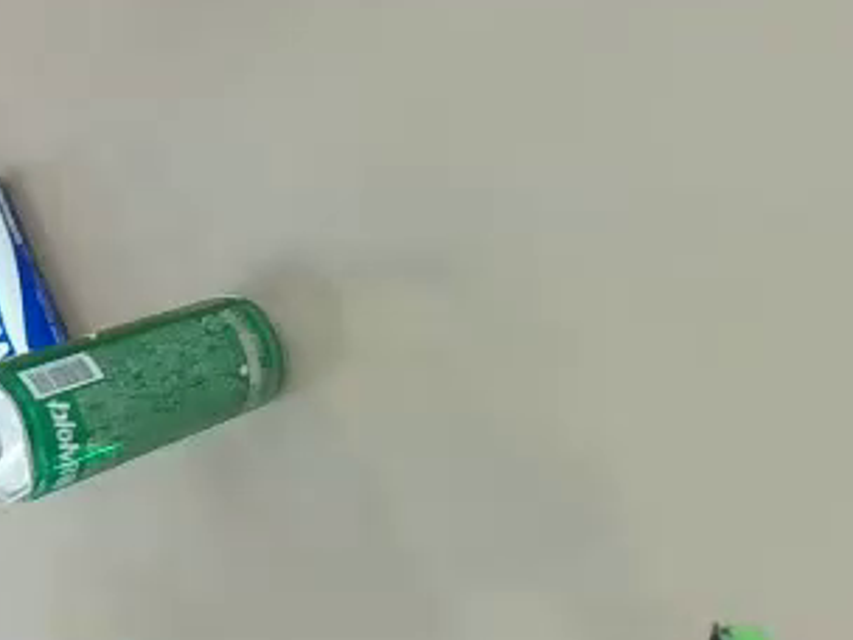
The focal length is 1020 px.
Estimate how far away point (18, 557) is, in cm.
63.3
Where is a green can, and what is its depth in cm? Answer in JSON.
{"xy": [51, 419], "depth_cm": 32.9}
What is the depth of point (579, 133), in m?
0.30
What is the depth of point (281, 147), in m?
0.38
